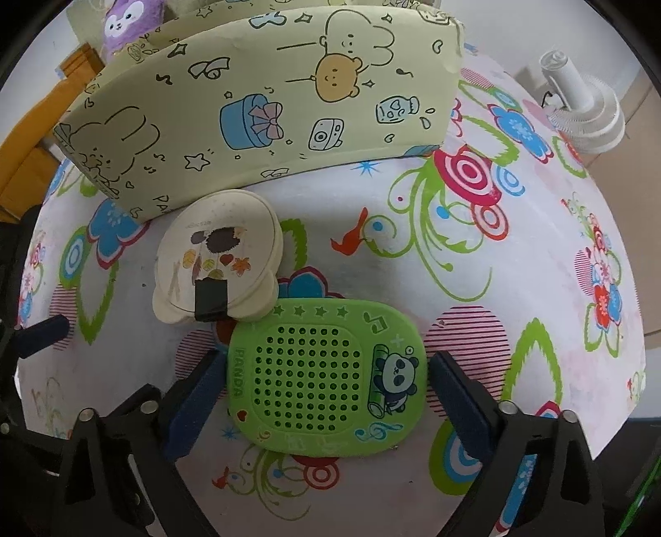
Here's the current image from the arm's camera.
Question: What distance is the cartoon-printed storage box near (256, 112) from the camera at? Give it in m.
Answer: 0.09 m.

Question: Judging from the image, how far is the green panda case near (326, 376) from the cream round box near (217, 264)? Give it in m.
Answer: 0.07 m.

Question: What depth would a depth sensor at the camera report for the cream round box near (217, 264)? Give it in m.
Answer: 0.11 m.

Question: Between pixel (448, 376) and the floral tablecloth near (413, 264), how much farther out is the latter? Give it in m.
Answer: 0.04 m.

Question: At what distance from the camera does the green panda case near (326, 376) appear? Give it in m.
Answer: 0.10 m.

